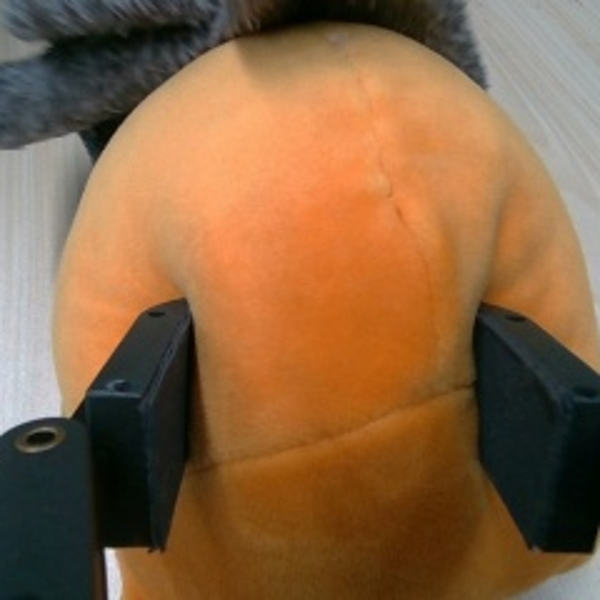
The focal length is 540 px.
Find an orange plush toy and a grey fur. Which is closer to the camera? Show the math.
Orange plush toy: at (321, 196), depth ≈ 8.1 cm
Grey fur: at (51, 93), depth ≈ 14.4 cm
Depths: 8.1 < 14.4
Closer to the camera: orange plush toy
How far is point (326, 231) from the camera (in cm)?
8.0
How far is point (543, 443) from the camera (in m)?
0.069
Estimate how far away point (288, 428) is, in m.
0.079
